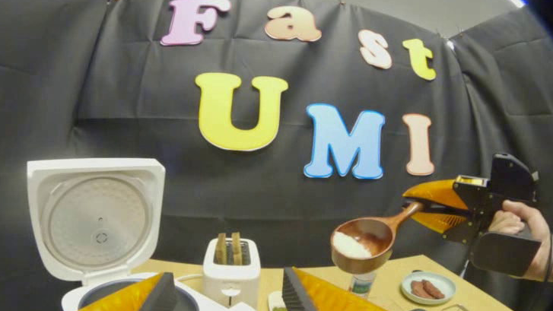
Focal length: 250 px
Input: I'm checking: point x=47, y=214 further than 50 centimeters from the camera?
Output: No
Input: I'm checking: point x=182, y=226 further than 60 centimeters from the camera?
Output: Yes
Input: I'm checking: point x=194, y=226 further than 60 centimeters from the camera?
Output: Yes
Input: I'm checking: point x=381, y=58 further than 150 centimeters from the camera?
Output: No
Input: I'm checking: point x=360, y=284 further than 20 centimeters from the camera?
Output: Yes
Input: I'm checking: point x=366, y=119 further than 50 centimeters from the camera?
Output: Yes
